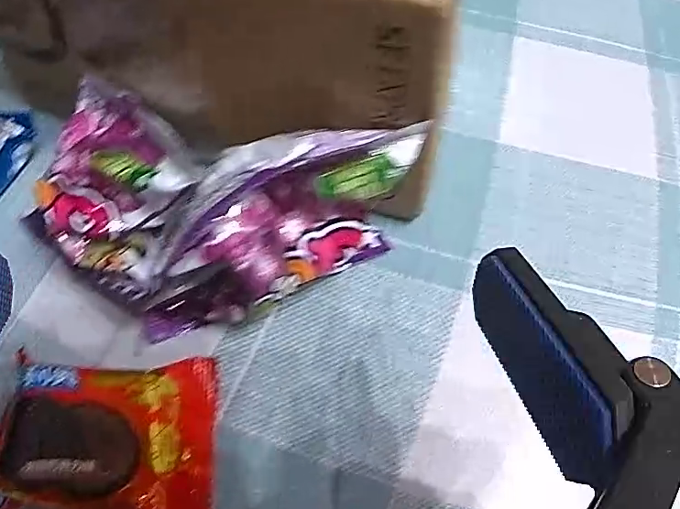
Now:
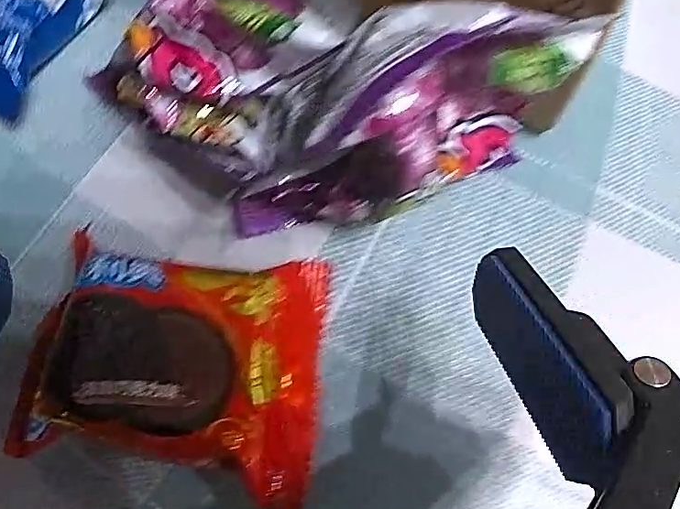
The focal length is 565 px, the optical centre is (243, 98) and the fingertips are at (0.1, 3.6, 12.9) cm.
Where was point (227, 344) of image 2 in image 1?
[130, 428]
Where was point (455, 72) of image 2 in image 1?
[282, 197]
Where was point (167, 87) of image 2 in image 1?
[69, 230]
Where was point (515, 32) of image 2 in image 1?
[326, 157]
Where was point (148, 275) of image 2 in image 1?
[67, 379]
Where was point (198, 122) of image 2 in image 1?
[100, 254]
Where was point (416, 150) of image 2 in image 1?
[256, 264]
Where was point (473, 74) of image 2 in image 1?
[301, 195]
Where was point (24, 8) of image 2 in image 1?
out of view
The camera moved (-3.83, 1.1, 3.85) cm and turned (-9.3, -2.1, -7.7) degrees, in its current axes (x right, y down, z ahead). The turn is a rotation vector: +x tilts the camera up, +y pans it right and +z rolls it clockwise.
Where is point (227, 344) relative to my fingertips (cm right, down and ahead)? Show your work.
In image 1: (130, 428)
Lens distortion: too large to triangulate
Estimated depth ≈ 13.3 cm
Right of the camera ≈ -0.4 cm
Down from the camera ≈ 6.2 cm
From the fingertips = (right, down, depth) − fingertips = (-0.4, 6.2, 13.3) − (0.1, 3.6, 12.9) = (-0.5, 2.6, 0.4) cm
Between the fingers? no
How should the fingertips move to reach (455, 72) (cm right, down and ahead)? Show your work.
In image 1: (282, 197)
Lens distortion: small
Corrected for the turn = (282, 197) rotated by (9.3, 2.1, 7.7) degrees = (295, 110)
Shift in x = 295 − 455 = -160 px
Pixels from centre = 295 − 243 = 52 px
Depth = (focal length × move right − pixels from centre × move ahead) ÷ shift = (565 × (-3.83) − 52 × 3.85) ÷ (-160) = (-2163.95 − 200.2) ÷ (-160) = -2364.15 ÷ (-160) = 14.8 cm
Right of the camera ≈ 5.8 cm
Down from the camera ≈ -0.7 cm
From the fingertips = (right, down, depth) − fingertips = (5.8, -0.7, 14.8) − (0.1, 3.6, 12.9) = (5.7, -4.3, 1.9) cm
Between the fingers? no
